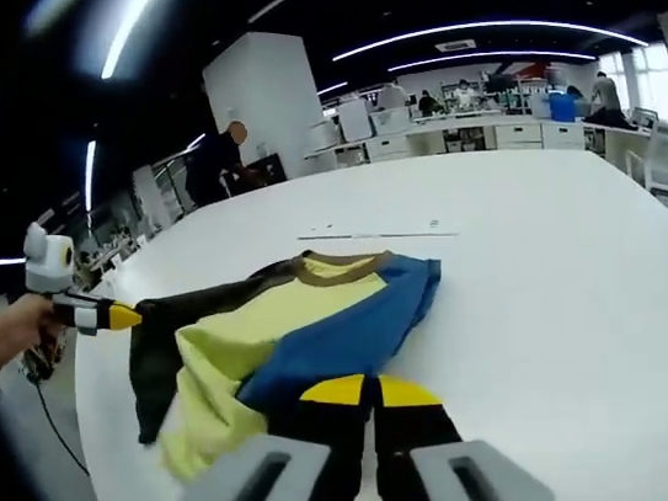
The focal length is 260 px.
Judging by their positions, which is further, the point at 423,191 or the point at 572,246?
the point at 423,191

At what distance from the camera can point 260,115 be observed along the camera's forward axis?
8.430 feet

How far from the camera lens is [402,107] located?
82.05 inches

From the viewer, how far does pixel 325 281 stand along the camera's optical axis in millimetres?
323

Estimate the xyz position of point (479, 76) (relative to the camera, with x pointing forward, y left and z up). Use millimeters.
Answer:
(4171, -3093, 3974)

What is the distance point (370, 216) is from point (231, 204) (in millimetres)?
1006

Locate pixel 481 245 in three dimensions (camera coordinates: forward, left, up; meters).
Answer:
(0.291, -0.186, 0.007)

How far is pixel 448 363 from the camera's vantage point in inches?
6.78

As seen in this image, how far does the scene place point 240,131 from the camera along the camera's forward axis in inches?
84.30

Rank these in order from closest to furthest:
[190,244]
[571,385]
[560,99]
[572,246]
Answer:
[571,385], [572,246], [190,244], [560,99]

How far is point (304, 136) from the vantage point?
2.963m

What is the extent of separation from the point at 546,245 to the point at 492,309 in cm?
13.7

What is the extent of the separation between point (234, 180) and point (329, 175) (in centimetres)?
165.2

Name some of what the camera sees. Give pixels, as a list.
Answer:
- blue sleeve [353,334]

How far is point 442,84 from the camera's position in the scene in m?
4.671

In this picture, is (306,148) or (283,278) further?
(306,148)

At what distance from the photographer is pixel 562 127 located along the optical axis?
124.9cm

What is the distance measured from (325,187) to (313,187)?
0.258 ft
